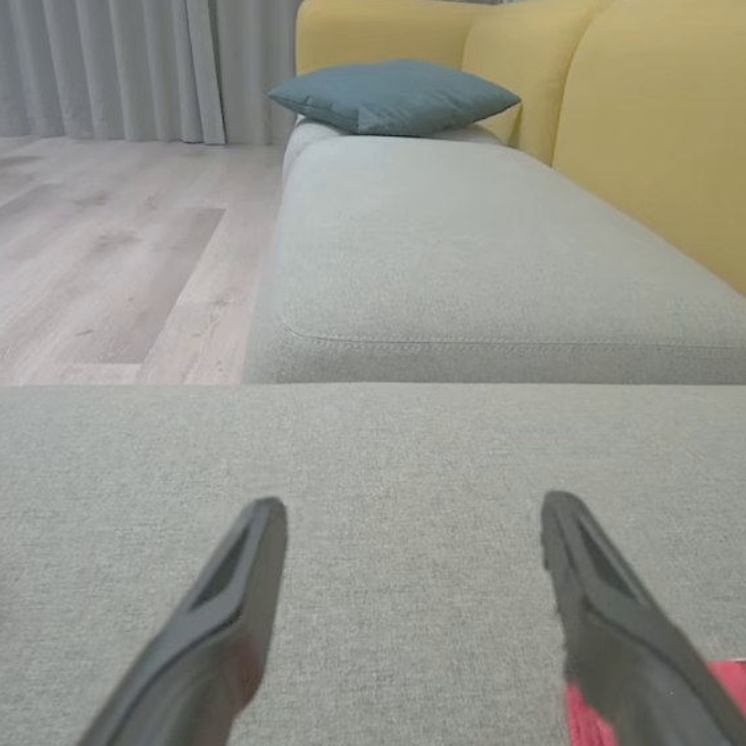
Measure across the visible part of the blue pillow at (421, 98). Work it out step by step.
Physical size ≈ 65.0 cm
Endpoints: (270, 98), (517, 98)
Size in pixels = 517 − 270 = 247 px
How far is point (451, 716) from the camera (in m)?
0.22
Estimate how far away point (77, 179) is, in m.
2.53
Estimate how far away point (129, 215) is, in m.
2.12
